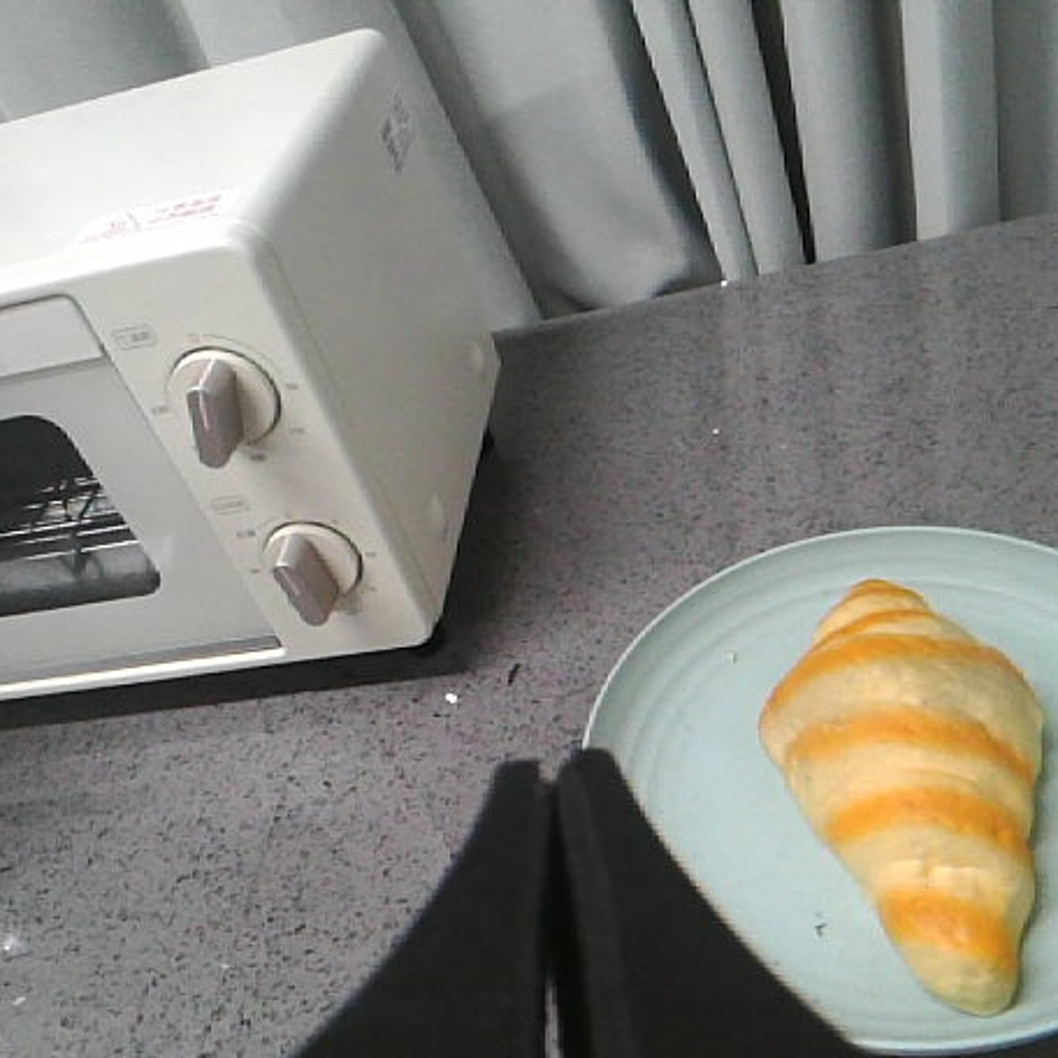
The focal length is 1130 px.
> How long is the bread please?
115 millimeters
> How wide do my fingers need to spread to hold the bread?
77 millimeters
> How far does the bread lie from the point of view of this shot?
337 millimeters
